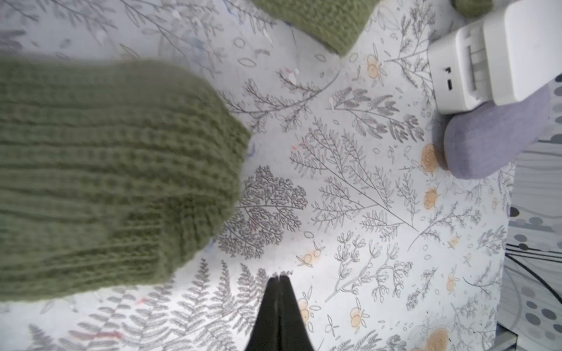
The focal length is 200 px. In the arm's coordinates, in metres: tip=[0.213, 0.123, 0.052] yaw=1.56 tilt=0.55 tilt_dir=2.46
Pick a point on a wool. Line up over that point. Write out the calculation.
Wool: pixel (123, 142)
Going straight down, the gripper lands at: (256, 250)
Error right in the image ≈ -0.061 m
Error up in the image ≈ 0.062 m
Image right, in the arm's axes = (cos(yaw), sin(yaw)) = (cos(1.56), sin(1.56)) = (0.011, 1.000)
Image up, in the arm's axes = (-sin(yaw), cos(yaw)) = (-1.000, 0.011)
Move = error right × image right + error up × image up = -0.061 × (0.011, 1.000) + 0.062 × (-1.000, 0.011) = (-0.063, -0.060) m
New position = tip + move = (0.213, 0.123) + (-0.063, -0.060) = (0.150, 0.063) m
Distance to move = √((-0.063)² + (-0.060)²) = 0.087 m
Lined up already (within 0.02 m)? 0.087 ≥ 0.02, so no
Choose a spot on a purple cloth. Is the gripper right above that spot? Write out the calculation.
Purple cloth: pixel (490, 133)
Going straight down, the gripper lands at: (256, 250)
Error right in the image ≈ 0.202 m
Error up in the image ≈ 0.083 m
Image right, in the arm's axes = (cos(yaw), sin(yaw)) = (cos(1.56), sin(1.56)) = (0.011, 1.000)
Image up, in the arm's axes = (-sin(yaw), cos(yaw)) = (-1.000, 0.011)
Move = error right × image right + error up × image up = 0.202 × (0.011, 1.000) + 0.083 × (-1.000, 0.011) = (-0.081, 0.203) m
New position = tip + move = (0.213, 0.123) + (-0.081, 0.203) = (0.132, 0.326) m
Distance to move = √((-0.081)² + 0.203²) = 0.219 m
Lined up (within 0.02 m)? 0.219 ≥ 0.02, so no
